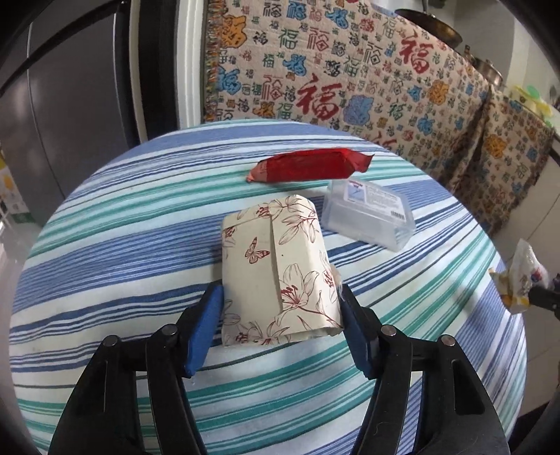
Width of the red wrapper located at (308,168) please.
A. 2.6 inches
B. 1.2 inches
B
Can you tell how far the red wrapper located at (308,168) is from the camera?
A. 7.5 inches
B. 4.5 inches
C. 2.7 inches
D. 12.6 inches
A
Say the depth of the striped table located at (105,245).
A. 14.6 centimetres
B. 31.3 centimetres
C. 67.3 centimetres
A
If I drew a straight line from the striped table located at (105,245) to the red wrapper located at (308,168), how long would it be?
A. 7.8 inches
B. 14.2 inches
A
